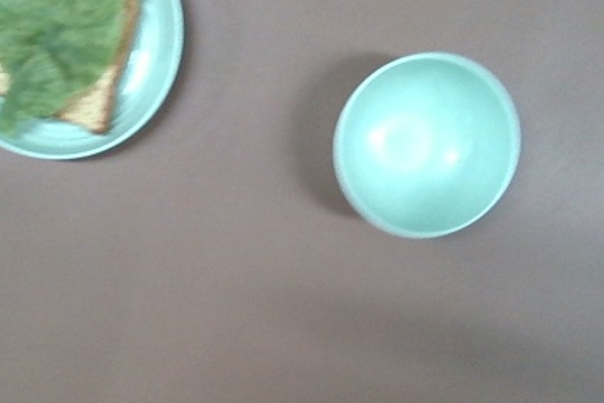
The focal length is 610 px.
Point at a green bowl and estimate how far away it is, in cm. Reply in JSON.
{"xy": [427, 133], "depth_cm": 48.6}
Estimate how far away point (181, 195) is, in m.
0.506
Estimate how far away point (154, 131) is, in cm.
49.7
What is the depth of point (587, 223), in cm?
51.0
